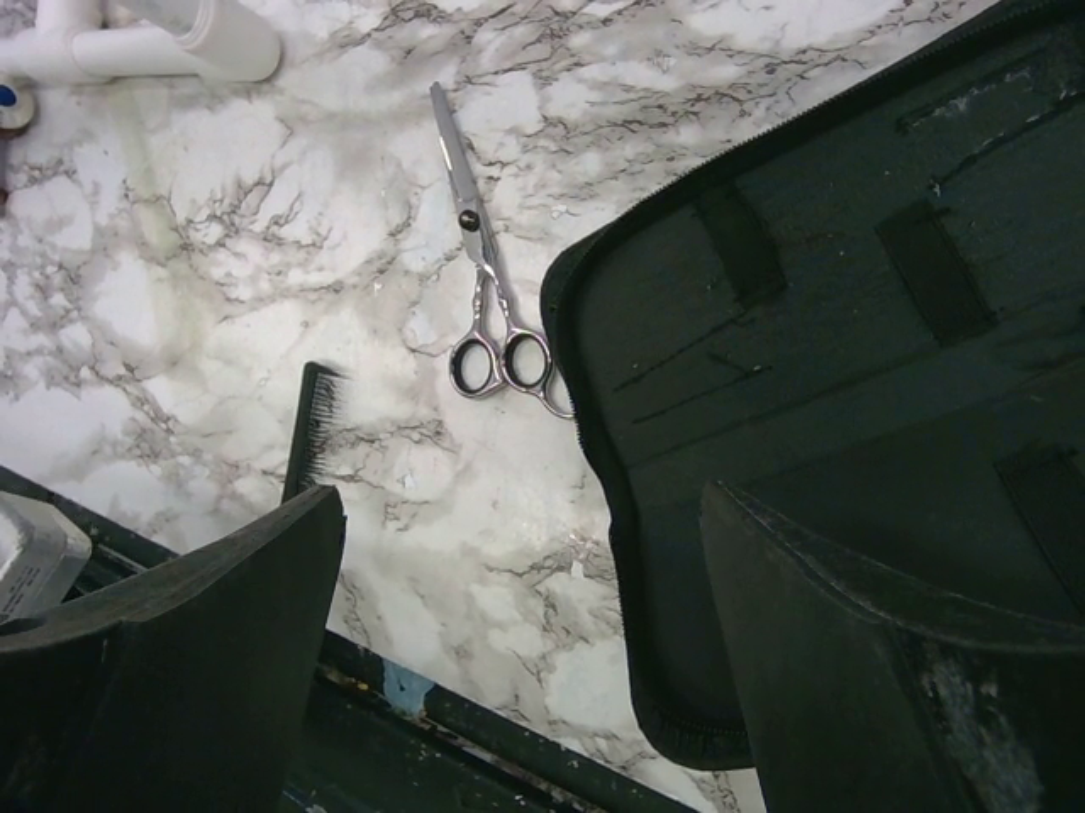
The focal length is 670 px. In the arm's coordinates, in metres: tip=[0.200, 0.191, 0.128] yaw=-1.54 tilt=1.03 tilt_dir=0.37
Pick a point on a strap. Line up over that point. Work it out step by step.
Strap: pixel (921, 249)
Spot straight below the gripper: (677, 479)
Offset right in the image ≈ 0.082 m
Offset up in the image ≈ 0.071 m
Image right, in the arm's axes = (cos(yaw), sin(yaw)) = (cos(-1.54), sin(-1.54)) = (0.031, -1.000)
Image up, in the arm's axes = (-sin(yaw), cos(yaw)) = (1.000, 0.031)
Move = offset right × image right + offset up × image up = 0.082 × (0.031, -1.000) + 0.071 × (1.000, 0.031) = (0.074, -0.080) m
Target = tip + move = (0.200, 0.191) + (0.074, -0.080) = (0.274, 0.111) m
Length of the move = √(0.074² + (-0.080)²) = 0.109 m
Lined up before the move (within 0.02 m)? 0.109 ≥ 0.02, so no
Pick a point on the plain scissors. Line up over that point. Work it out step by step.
Plain scissors: pixel (480, 241)
Spot straight below the gripper: (677, 479)
Offset right in the image ≈ -0.084 m
Offset up in the image ≈ 0.103 m
Image right, in the arm's axes = (cos(yaw), sin(yaw)) = (cos(-1.54), sin(-1.54)) = (0.031, -1.000)
Image up, in the arm's axes = (-sin(yaw), cos(yaw)) = (1.000, 0.031)
Move = offset right × image right + offset up × image up = -0.084 × (0.031, -1.000) + 0.103 × (1.000, 0.031) = (0.100, 0.087) m
Target = tip + move = (0.200, 0.191) + (0.100, 0.087) = (0.300, 0.278) m
Length of the move = √(0.100² + 0.087²) = 0.133 m
Lined up before the move (within 0.02 m)? 0.133 ≥ 0.02, so no
